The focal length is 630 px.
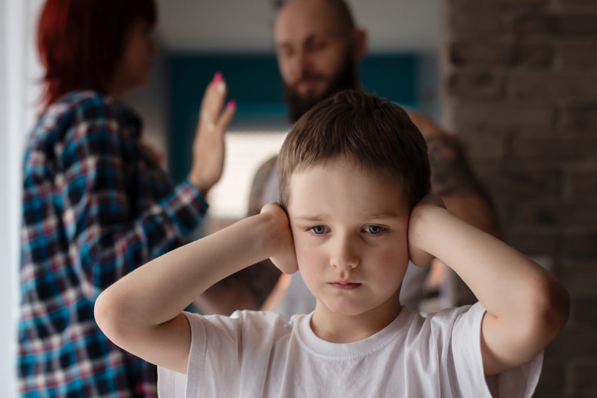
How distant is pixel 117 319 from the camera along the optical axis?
0.67 meters

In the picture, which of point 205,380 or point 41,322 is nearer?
point 205,380

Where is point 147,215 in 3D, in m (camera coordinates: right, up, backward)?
(-0.25, -0.03, -1.06)

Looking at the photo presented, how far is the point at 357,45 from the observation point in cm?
144

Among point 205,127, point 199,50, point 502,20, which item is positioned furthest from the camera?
point 199,50

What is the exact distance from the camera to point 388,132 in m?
0.72

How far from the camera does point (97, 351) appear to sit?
1.04 m

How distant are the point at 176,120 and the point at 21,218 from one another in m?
4.23

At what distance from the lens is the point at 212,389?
0.71m

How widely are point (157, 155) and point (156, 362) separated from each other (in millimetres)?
660

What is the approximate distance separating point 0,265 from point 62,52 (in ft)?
1.42

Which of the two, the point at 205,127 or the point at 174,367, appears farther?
the point at 205,127

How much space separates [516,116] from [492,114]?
68 mm

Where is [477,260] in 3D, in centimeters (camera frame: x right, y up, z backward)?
(19, -6, -65)

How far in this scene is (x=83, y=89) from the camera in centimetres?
117

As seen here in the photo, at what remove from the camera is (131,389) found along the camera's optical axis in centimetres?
105

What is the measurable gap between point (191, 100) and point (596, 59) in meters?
3.92

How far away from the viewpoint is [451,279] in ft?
5.53

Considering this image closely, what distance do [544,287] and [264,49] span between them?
4797mm

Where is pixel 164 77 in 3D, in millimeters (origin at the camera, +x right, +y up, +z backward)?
(-1068, 969, -5013)

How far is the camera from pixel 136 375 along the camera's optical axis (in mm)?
1060

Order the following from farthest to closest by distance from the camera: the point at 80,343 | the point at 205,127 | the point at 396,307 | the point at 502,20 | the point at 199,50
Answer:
the point at 199,50 > the point at 502,20 > the point at 205,127 > the point at 80,343 > the point at 396,307
